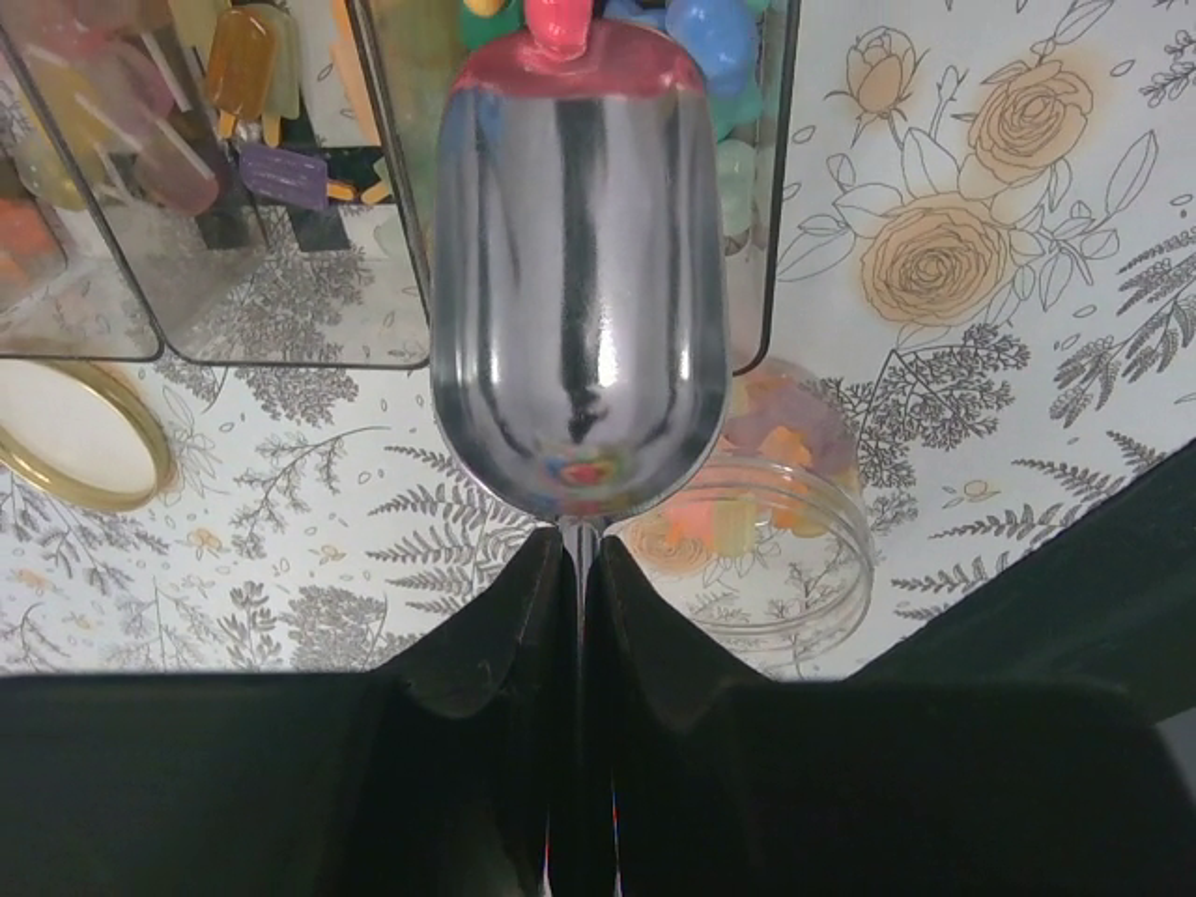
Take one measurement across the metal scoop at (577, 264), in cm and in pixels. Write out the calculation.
Real size: about 5.0 cm
Endpoints: (434, 264), (722, 264)
Size in the image = 722 - 434 = 288 px
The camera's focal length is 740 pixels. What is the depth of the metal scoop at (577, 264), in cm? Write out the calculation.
Depth = focal length * real size / size in the image = 740 * 5.0 / 288 = 12.8 cm
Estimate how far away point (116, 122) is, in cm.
21.8
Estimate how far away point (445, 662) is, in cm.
8.0
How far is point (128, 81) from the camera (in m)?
0.209
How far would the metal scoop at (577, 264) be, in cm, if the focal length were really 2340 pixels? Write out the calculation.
Depth = focal length * real size / size in the image = 2340 * 5.0 / 288 = 40.6 cm
